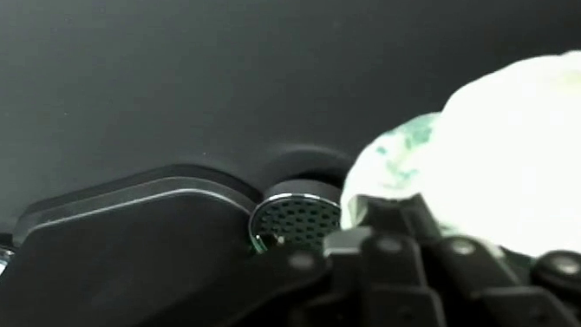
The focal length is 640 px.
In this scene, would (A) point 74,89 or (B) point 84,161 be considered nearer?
(A) point 74,89

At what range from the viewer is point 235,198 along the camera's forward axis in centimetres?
48.1

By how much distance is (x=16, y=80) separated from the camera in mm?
472

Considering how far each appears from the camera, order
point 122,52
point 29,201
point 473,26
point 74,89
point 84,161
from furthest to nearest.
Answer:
point 29,201 → point 84,161 → point 74,89 → point 122,52 → point 473,26

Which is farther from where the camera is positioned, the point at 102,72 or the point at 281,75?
the point at 102,72

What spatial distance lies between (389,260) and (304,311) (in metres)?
0.019

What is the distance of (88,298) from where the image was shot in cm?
44.7

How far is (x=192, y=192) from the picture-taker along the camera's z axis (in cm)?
48.8

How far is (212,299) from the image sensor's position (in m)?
0.108

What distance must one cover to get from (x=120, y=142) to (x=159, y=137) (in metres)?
0.034

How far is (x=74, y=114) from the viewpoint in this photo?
48.0 centimetres

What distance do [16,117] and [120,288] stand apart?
0.169 meters

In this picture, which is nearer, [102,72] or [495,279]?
[495,279]

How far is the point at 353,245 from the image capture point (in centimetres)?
13.8

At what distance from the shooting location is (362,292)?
4.16 inches

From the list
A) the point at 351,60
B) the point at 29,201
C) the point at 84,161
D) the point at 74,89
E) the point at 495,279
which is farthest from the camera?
the point at 29,201

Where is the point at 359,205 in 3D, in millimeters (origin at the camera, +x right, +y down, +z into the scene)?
(17, 10, 158)

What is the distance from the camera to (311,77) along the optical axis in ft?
1.343

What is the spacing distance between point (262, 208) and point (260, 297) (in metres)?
0.341

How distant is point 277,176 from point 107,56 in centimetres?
14.9

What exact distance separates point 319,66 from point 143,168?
7.06 inches

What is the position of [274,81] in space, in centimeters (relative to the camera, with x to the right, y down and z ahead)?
(-1.1, -5.4, 41.7)

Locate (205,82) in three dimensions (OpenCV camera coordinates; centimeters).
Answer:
(-5.8, -5.5, 43.1)
